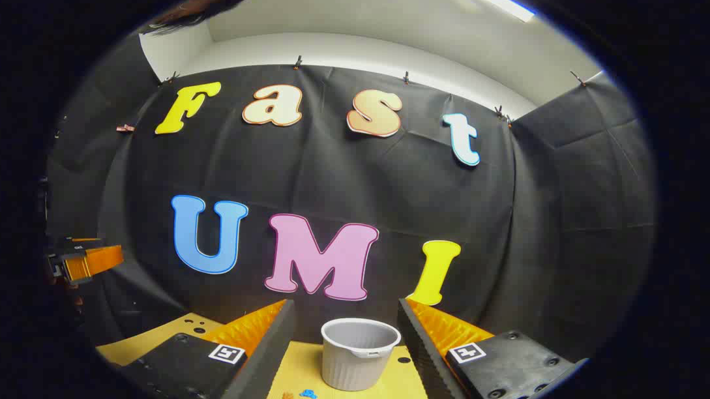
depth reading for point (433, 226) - 27 inches
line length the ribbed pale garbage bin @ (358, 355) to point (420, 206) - 22 inches
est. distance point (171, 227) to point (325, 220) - 22 inches
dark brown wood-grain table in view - No
